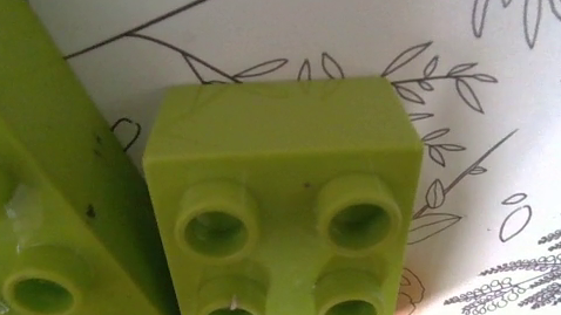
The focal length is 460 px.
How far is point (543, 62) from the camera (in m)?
0.065
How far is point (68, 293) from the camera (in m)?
0.058
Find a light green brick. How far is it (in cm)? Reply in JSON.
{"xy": [282, 183], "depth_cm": 5.3}
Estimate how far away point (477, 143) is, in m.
0.073
